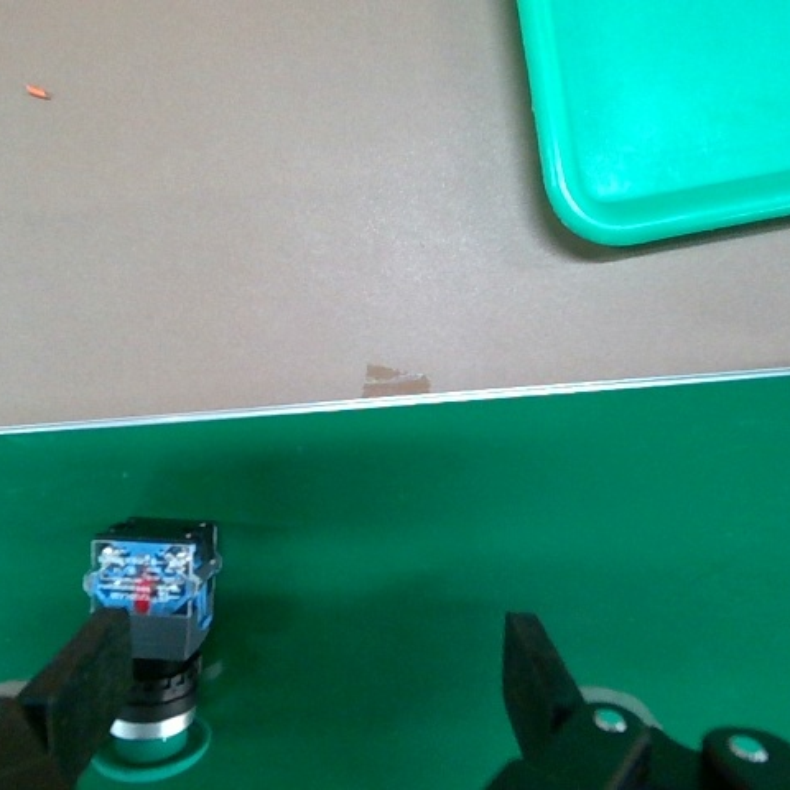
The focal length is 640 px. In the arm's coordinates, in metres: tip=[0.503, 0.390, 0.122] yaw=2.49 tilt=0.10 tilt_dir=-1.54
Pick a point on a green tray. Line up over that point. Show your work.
Green tray: at (692, 116)
Spot straight below the gripper: (343, 562)
Error right in the picture: about 0.148 m
Error up in the picture: about 0.176 m
Picture right, in the arm's axes = (cos(yaw), sin(yaw)) = (cos(2.49), sin(2.49)) = (-0.795, 0.606)
Picture up, in the arm's axes = (-sin(yaw), cos(yaw)) = (-0.606, -0.795)
Move = error right * picture right + error up * picture up = 0.148 * (-0.795, 0.606) + 0.176 * (-0.606, -0.795) = (-0.224, -0.050) m
New position = tip + move = (0.503, 0.390) + (-0.224, -0.050) = (0.279, 0.340) m
Distance to move = sqrt((-0.224)^2 + (-0.050)^2) = 0.230 m
Already lined up (within 0.02 m)? 0.230 >= 0.02, so no
